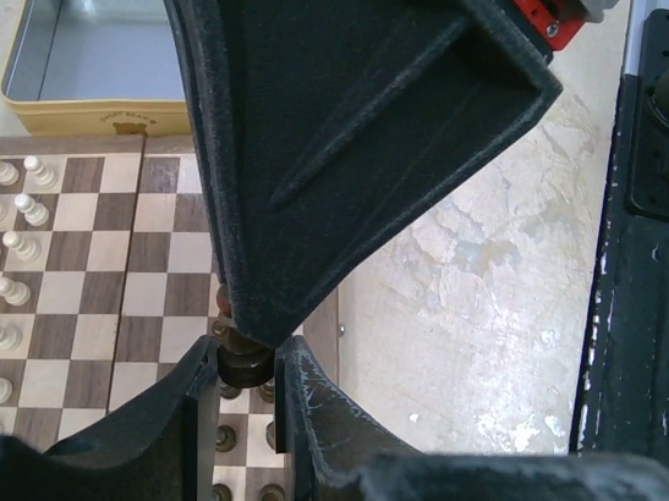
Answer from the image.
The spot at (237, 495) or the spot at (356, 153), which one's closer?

the spot at (356, 153)

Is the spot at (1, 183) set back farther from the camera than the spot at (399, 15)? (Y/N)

Y

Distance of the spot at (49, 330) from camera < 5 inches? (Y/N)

N

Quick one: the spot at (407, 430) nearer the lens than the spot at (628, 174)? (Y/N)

Y

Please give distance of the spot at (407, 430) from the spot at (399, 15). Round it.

about 12 inches

